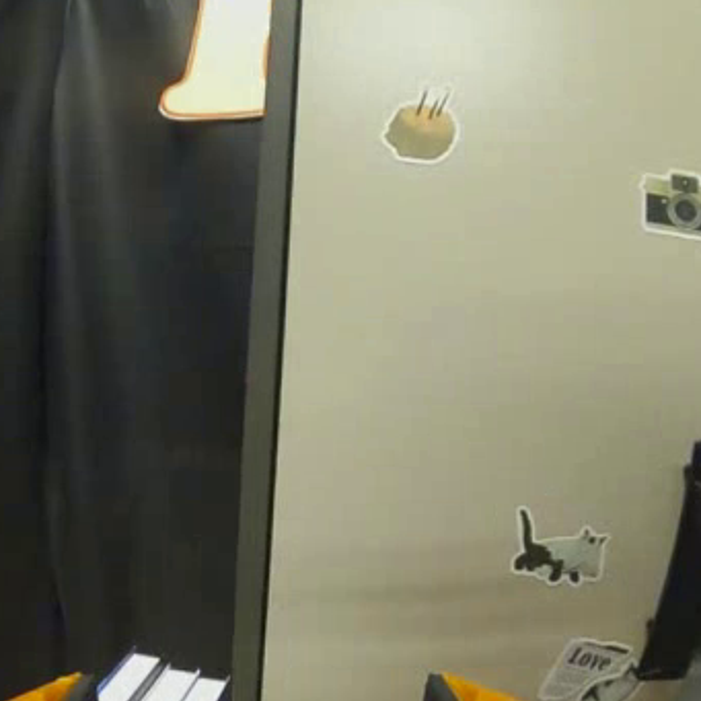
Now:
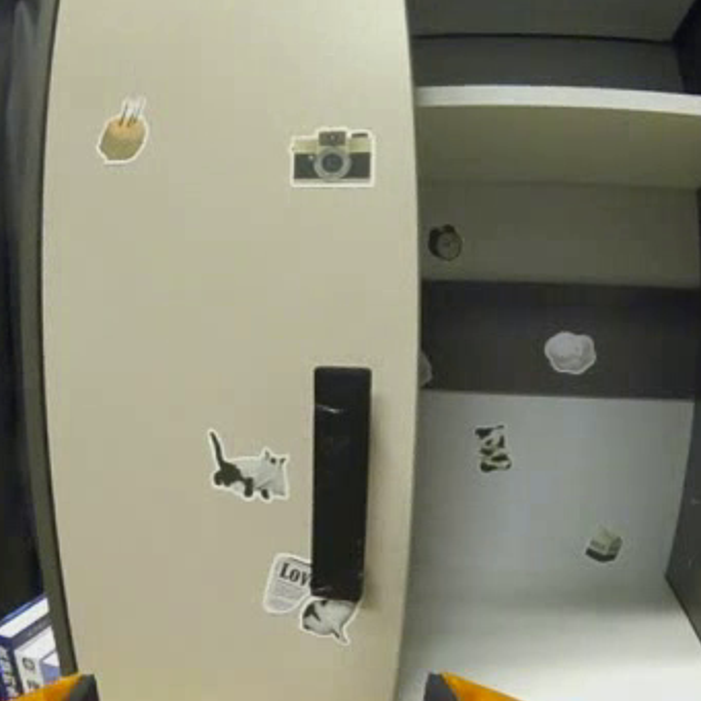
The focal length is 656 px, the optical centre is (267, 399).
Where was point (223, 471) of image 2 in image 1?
[528, 554]
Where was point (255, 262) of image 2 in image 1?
[597, 309]
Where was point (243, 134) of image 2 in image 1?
[578, 158]
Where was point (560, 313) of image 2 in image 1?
out of view
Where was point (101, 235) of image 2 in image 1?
[388, 251]
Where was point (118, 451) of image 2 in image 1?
[385, 529]
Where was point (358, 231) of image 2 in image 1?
out of view
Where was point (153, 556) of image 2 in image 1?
[408, 651]
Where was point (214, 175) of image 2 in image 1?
[549, 199]
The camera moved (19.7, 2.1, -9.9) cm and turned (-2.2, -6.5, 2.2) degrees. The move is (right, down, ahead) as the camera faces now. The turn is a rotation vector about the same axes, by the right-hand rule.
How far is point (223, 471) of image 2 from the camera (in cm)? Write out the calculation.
Same point in image 1: (528, 554)
Lens distortion: too large to triangulate
Estimated depth ≈ 39.3 cm
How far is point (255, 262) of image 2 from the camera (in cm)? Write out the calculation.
Same point in image 1: (597, 309)
Lens distortion: too large to triangulate
Estimated depth ≈ 36.5 cm
